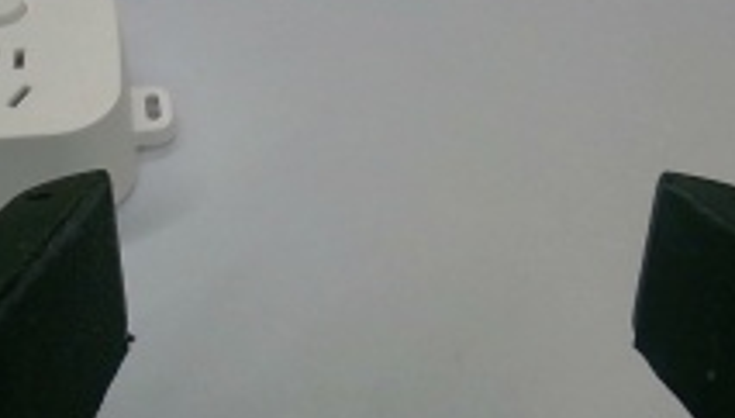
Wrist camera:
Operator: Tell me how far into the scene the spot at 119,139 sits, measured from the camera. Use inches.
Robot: Looks like 7 in.
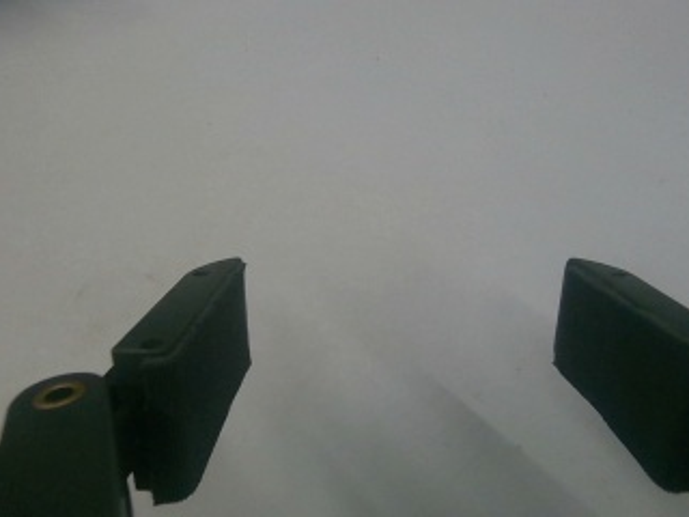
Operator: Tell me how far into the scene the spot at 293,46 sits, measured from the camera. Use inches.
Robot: Looks like 10 in.
